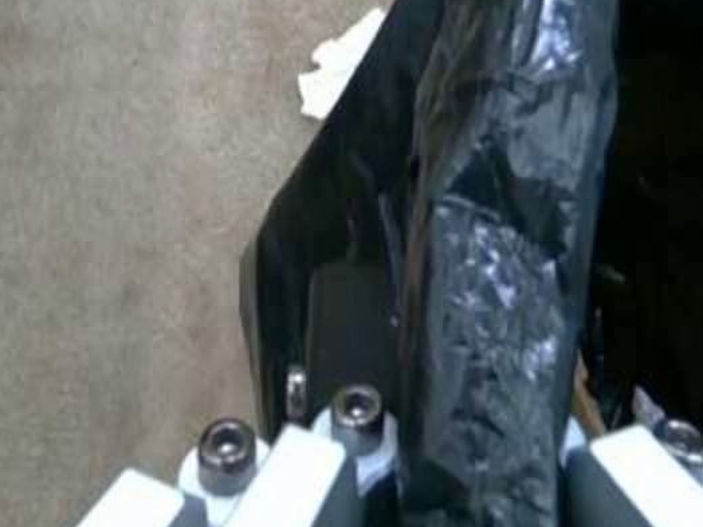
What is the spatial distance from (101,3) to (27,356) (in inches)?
9.78

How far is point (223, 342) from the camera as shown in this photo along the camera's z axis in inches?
20.67

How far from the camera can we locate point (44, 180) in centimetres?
52.2

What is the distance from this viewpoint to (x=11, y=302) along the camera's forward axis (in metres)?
0.49

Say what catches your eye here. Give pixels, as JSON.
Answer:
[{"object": "tissue", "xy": [341, 61]}]

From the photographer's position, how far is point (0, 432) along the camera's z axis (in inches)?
18.11

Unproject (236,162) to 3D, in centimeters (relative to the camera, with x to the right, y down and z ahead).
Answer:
(-10.0, -6.7, 57.4)

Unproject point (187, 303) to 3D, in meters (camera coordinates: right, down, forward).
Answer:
(-0.131, 0.024, 0.526)

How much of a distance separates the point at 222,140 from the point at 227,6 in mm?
111

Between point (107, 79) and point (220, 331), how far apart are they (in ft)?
0.64

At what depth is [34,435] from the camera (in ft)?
1.53

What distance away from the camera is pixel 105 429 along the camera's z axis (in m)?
0.48

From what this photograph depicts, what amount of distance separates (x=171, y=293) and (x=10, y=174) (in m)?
0.14

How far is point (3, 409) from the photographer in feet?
1.52

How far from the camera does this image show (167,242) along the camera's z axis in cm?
53.6
